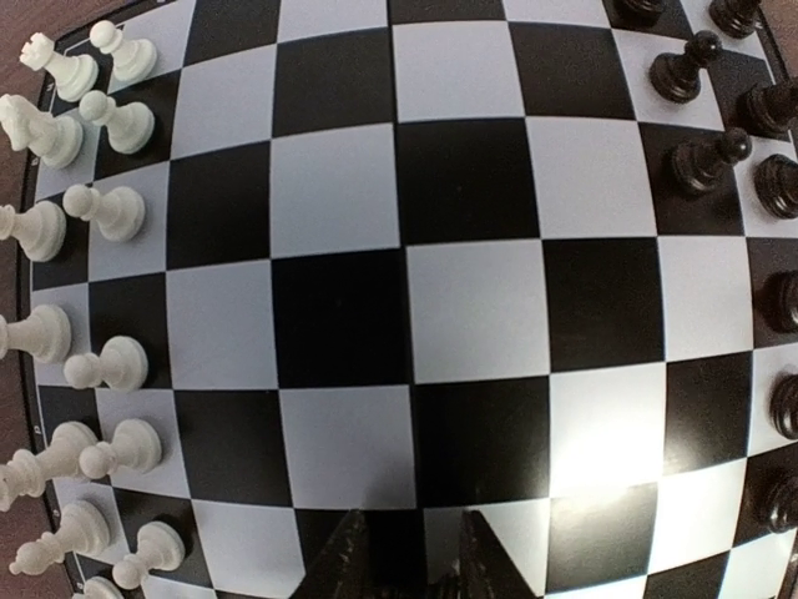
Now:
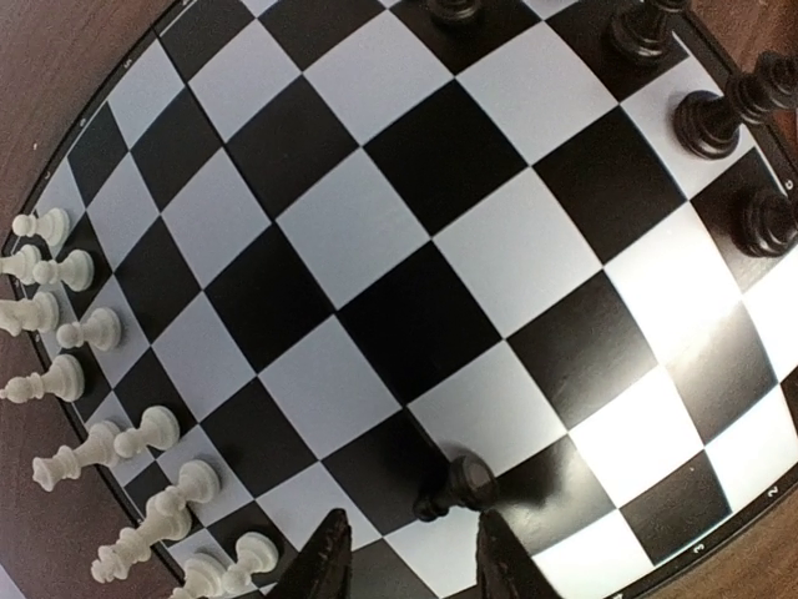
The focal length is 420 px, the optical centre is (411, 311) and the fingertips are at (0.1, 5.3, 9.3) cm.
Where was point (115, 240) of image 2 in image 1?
[195, 125]
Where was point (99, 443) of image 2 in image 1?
[39, 331]
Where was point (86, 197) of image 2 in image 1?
[191, 56]
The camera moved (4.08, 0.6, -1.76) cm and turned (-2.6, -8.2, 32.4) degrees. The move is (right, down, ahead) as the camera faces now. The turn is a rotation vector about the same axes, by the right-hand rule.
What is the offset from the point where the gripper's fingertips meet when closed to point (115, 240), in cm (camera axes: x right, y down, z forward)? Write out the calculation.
In image 1: (195, 125)
Lens distortion: too large to triangulate
Depth by eye ≈ 12.5 cm
Right of the camera ≈ -10.7 cm
Down from the camera ≈ -2.6 cm
Offset = (right, down, depth) − fingertips = (-10.7, -2.6, 12.5) − (0.1, 5.3, 9.3) = (-10.8, -7.9, 3.2) cm
Between the fingers? no
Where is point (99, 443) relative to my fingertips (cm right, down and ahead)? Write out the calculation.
In image 1: (39, 331)
Lens distortion: too large to triangulate
Depth by eye ≈ 12.3 cm
Right of the camera ≈ -11.8 cm
Down from the camera ≈ 5.0 cm
Offset = (right, down, depth) − fingertips = (-11.8, 5.0, 12.3) − (0.1, 5.3, 9.3) = (-11.9, -0.3, 3.0) cm
Between the fingers? no
